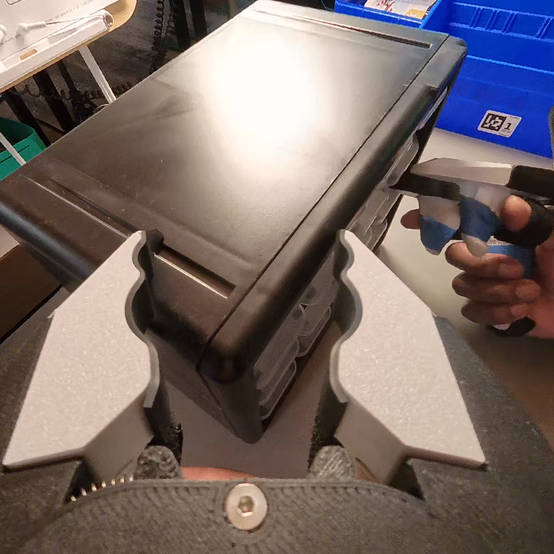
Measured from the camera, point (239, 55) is 22.2 cm away.
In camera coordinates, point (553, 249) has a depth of 27.8 cm.
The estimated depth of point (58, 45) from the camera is 34.2 cm.
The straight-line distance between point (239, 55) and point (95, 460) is 24.1 cm.
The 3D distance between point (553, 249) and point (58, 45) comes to 49.5 cm.
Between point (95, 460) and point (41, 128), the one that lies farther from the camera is point (41, 128).
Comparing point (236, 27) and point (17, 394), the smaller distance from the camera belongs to point (17, 394).
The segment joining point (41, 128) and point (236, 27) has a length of 220.4 cm.
